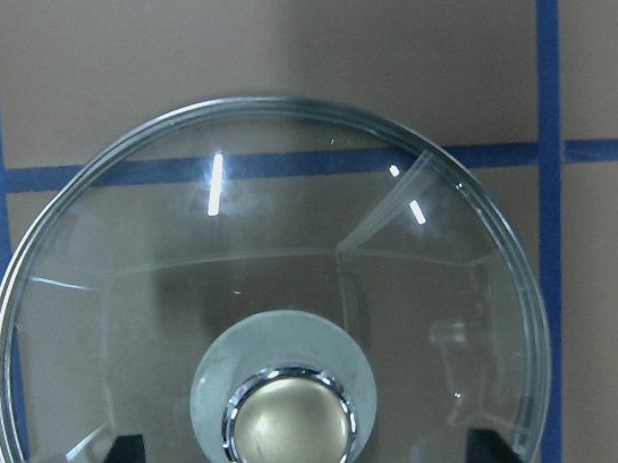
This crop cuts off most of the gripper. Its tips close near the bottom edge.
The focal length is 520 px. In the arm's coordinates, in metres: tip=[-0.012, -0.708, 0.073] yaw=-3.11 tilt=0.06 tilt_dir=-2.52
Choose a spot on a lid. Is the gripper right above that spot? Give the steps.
Lid: at (273, 288)
Spot straight below the gripper: (298, 438)
Error right in the picture ≈ -0.003 m
Error up in the picture ≈ 0.039 m
Picture right, in the arm's axes = (cos(yaw), sin(yaw)) = (cos(-3.11), sin(-3.11)) = (-1.000, -0.032)
Picture up, in the arm's axes = (-sin(yaw), cos(yaw)) = (0.032, -1.000)
Move = error right * picture right + error up * picture up = -0.003 * (-1.000, -0.032) + 0.039 * (0.032, -1.000) = (0.004, -0.039) m
Target = tip + move = (-0.012, -0.708) + (0.004, -0.039) = (-0.008, -0.747) m
Length of the move = sqrt(0.004^2 + (-0.039)^2) = 0.039 m
Lined up (within 0.02 m)? 0.039 >= 0.02, so no
